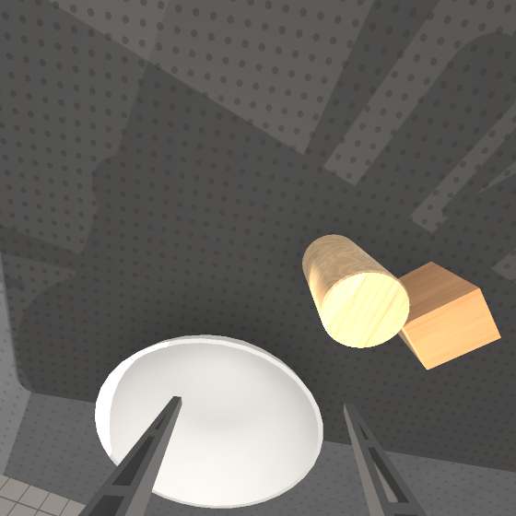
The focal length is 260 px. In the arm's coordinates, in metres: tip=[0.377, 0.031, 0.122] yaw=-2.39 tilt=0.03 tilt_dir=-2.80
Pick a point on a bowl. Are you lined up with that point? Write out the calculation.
Bowl: pixel (220, 420)
Where the gripper would land: (262, 354)
Offset right in the image ≈ -0.034 m
Offset up in the image ≈ -0.078 m
Image right, in the arm's axes = (cos(yaw), sin(yaw)) = (cos(-2.39), sin(-2.39)) = (-0.731, -0.683)
Image up, in the arm's axes = (-sin(yaw), cos(yaw)) = (0.683, -0.731)
Move = offset right · image right + offset up · image up = -0.034 · (-0.731, -0.683) + (-0.078) · (0.683, -0.731) = (-0.028, 0.080) m
Target = tip + move = (0.377, 0.031) + (-0.028, 0.080) = (0.349, 0.111) m
Length of the move = √((-0.028)² + 0.080²) = 0.085 m
Lined up (within 0.02 m)? 0.085 ≥ 0.02, so no
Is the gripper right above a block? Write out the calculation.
Block: pixel (444, 316)
Where the gripper would land: (262, 354)
Offset right in the image ≈ 0.093 m
Offset up in the image ≈ 0.040 m
Image right, in the arm's axes = (cos(yaw), sin(yaw)) = (cos(-2.39), sin(-2.39)) = (-0.731, -0.683)
Image up, in the arm's axes = (-sin(yaw), cos(yaw)) = (0.683, -0.731)
Move = offset right · image right + offset up · image up = 0.093 · (-0.731, -0.683) + 0.040 · (0.683, -0.731) = (-0.041, -0.093) m
Target = tip + move = (0.377, 0.031) + (-0.041, -0.093) = (0.336, -0.062) m
Length of the move = √((-0.041)² + (-0.093)²) = 0.102 m
Lined up (within 0.02 m)? 0.102 ≥ 0.02, so no
